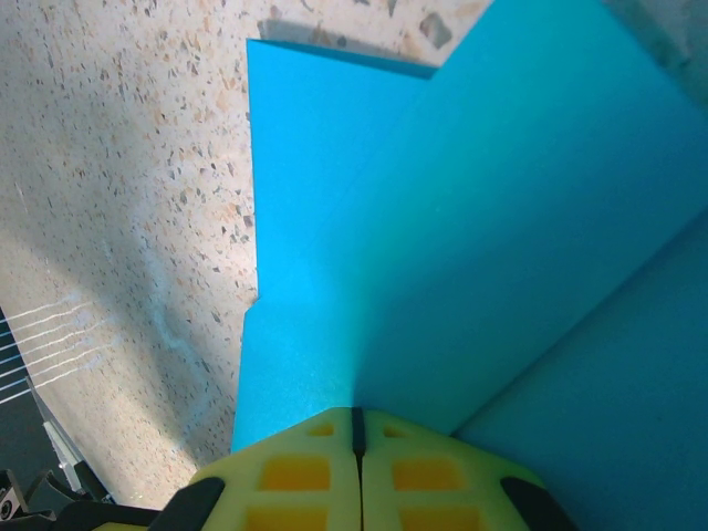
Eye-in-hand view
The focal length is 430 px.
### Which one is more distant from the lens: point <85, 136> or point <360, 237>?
Point <85, 136>.

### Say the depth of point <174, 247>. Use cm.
13.0 cm.

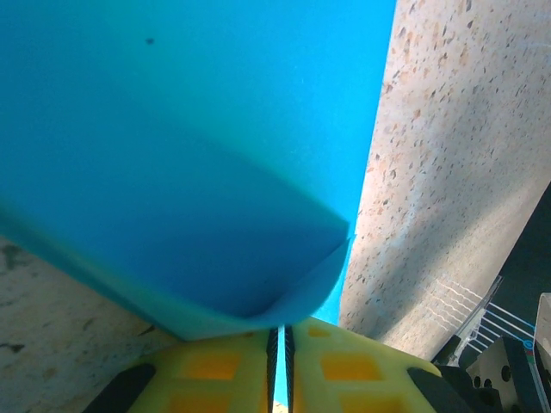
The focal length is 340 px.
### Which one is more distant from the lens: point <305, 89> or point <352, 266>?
Point <352, 266>.

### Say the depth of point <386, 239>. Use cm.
13.0 cm.

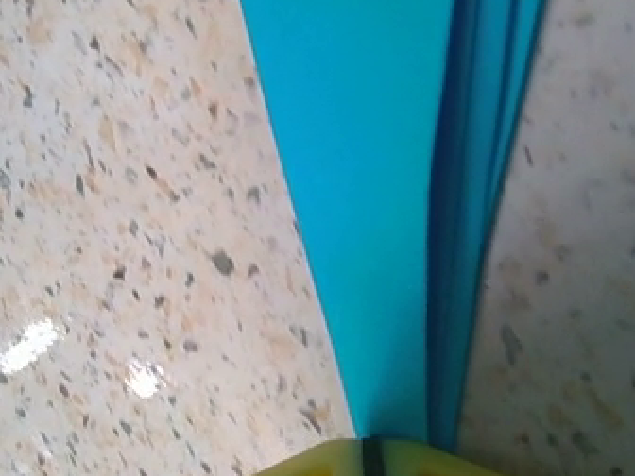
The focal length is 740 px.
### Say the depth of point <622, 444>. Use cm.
7.5 cm.

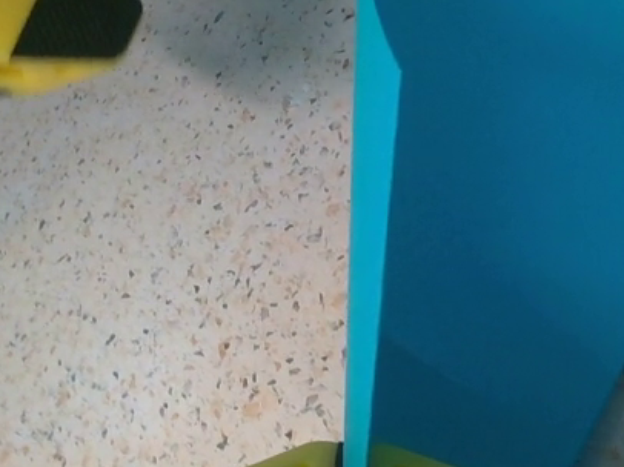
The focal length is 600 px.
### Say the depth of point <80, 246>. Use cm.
22.0 cm.

